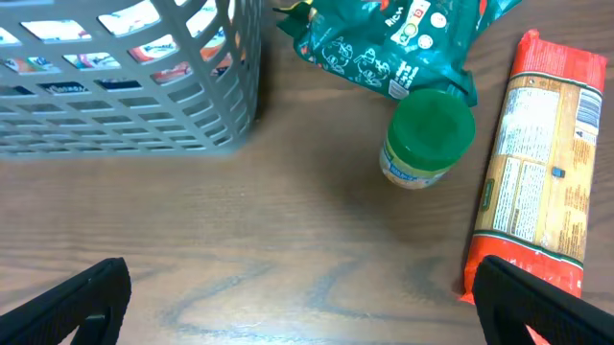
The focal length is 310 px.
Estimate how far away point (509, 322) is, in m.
0.082
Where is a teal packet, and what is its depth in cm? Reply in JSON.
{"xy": [390, 43], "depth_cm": 29.2}
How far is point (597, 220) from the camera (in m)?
0.291
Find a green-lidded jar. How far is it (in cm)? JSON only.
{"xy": [432, 130], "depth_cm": 24.9}
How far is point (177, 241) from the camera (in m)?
0.317
